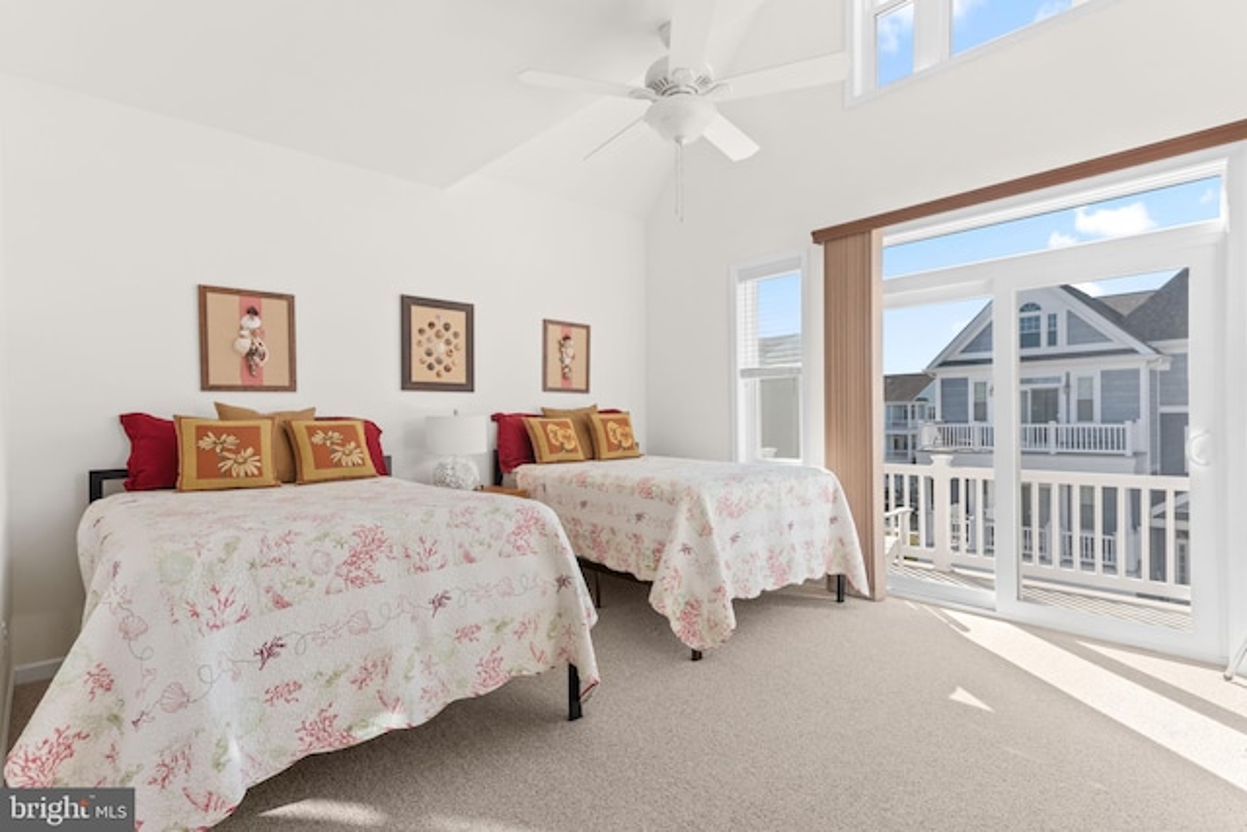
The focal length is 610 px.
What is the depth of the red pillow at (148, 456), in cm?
278.6
